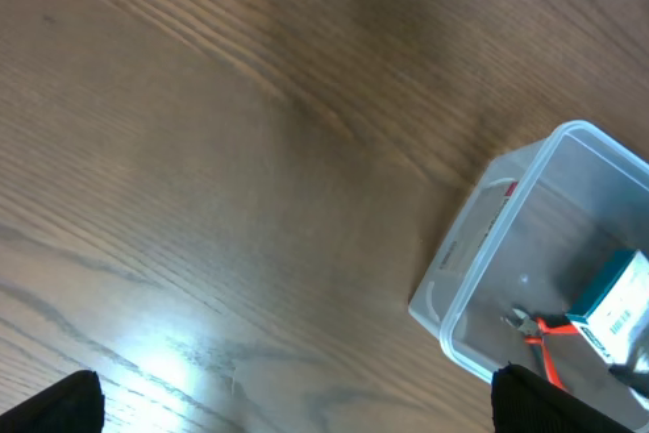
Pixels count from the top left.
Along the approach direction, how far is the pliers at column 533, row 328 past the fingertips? Around 24.2 cm to go.
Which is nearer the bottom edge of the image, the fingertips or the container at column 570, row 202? The fingertips are closer to the bottom edge than the container at column 570, row 202.
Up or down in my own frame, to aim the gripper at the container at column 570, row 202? The gripper should go down.
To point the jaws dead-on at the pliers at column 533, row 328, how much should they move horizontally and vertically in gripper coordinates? Go 20.3 cm to the right and 17.5 cm down.
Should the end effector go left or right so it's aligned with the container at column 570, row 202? I'd say right.
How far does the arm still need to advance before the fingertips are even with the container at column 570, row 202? 29.3 cm or so.
